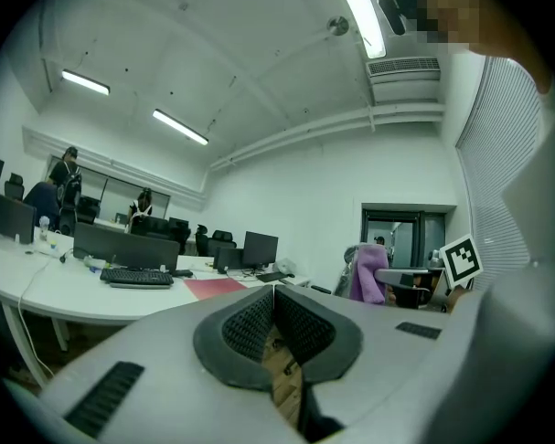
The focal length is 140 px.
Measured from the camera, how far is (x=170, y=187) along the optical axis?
10.081ft

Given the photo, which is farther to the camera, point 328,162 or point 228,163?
point 228,163

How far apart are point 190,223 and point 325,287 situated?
391.0 centimetres

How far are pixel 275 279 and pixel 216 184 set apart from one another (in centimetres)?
346.0

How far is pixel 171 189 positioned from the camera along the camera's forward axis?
10.256ft

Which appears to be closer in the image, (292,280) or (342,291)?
(342,291)

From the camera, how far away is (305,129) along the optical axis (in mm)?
1799

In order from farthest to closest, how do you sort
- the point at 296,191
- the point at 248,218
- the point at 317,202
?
the point at 248,218, the point at 296,191, the point at 317,202

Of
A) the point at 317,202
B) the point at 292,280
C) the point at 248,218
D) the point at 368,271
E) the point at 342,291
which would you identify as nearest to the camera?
the point at 368,271

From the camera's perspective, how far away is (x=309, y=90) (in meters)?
1.645

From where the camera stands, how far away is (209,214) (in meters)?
3.626

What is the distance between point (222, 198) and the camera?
341.4 centimetres

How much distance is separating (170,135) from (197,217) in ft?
8.055

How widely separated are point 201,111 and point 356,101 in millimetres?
2916

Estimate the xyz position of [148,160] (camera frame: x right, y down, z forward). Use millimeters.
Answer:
(-3066, -1460, 2365)

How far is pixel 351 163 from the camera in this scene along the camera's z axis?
5.774ft

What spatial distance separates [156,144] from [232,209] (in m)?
2.600

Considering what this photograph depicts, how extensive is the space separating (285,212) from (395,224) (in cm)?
162.3

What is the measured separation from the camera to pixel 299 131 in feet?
6.102

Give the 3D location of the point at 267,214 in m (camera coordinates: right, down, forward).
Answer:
(-0.179, -0.138, 2.446)

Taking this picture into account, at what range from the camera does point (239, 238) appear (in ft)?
8.968

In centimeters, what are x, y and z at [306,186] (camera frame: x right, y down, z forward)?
(46.2, -55.2, 210.7)

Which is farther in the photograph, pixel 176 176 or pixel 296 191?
pixel 176 176
